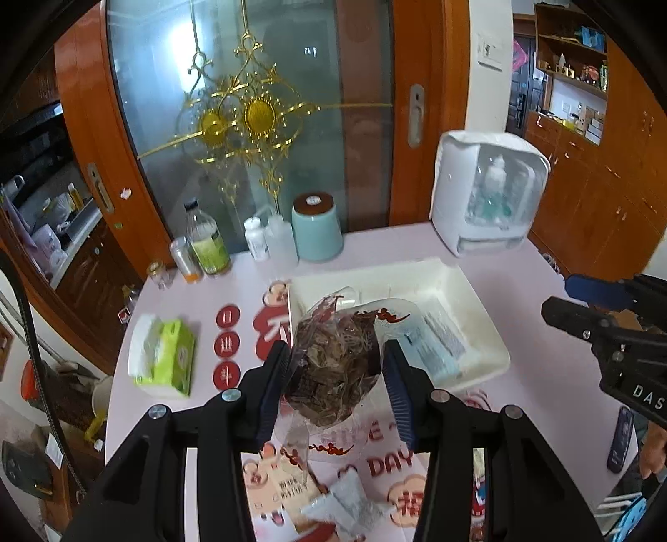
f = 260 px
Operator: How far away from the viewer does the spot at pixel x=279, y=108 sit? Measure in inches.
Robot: Roughly 17.2 inches.
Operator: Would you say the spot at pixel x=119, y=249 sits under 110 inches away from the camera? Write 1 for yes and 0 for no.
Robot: 1
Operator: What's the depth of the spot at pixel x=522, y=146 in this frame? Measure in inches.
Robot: It's 15.3 inches away.
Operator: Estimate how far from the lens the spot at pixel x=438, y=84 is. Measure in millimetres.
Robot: That's 417 millimetres.
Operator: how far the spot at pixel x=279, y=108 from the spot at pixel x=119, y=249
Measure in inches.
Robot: Around 58.7 inches, point to point.
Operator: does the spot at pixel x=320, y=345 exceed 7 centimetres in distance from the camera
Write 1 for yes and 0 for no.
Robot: 1
